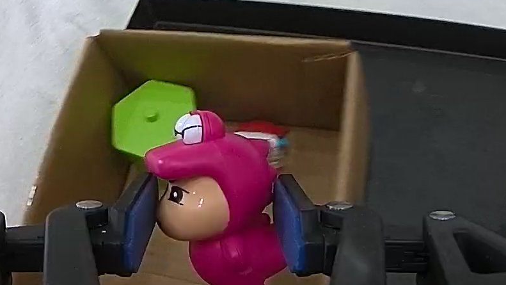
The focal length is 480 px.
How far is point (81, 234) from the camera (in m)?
0.084
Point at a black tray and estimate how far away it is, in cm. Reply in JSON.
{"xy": [489, 109], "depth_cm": 29.3}
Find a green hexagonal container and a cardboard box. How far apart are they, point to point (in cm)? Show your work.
Green hexagonal container: pixel (148, 117), depth ≈ 27.5 cm
Cardboard box: pixel (74, 134), depth ≈ 25.0 cm
Difference in the image plane ≈ 3.8 cm
Depth difference = 27.5 − 25.0 = 2.5 cm
Distance = √(difference in the image plane² + depth difference²) = √(3.8² + 2.5²) = 4.5 cm
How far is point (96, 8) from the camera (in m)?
0.416
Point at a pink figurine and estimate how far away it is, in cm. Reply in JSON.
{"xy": [225, 210], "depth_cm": 12.3}
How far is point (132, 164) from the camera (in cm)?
30.3
